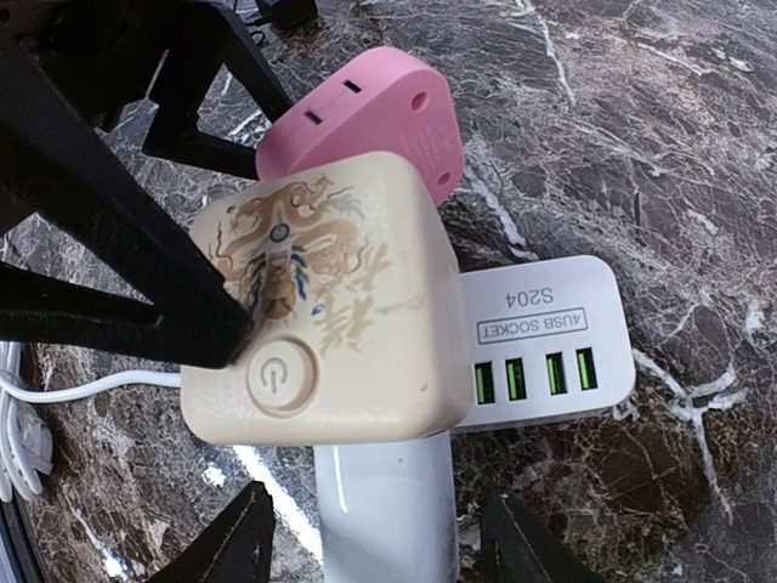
Query: First claim: the white plug at pixel (546, 321) is closer to the camera than the cream cube adapter at pixel (335, 254). Second claim: the cream cube adapter at pixel (335, 254) is closer to the camera than the white plug at pixel (546, 321). Which should be rejected, the second claim or the first claim?
Result: The first claim
Query: Rotate this picture by 180°. Which side is the cream cube adapter at pixel (335, 254) on relative to the white plug at pixel (546, 321), right or left?
Result: Right
Query: Would an on-camera flash light the white plug at pixel (546, 321) less strongly than the cream cube adapter at pixel (335, 254)?
Result: Yes
Query: If x increases rightward in the image, is the image x of the cream cube adapter at pixel (335, 254) minus the image x of the white plug at pixel (546, 321) positive or negative?
Result: Negative
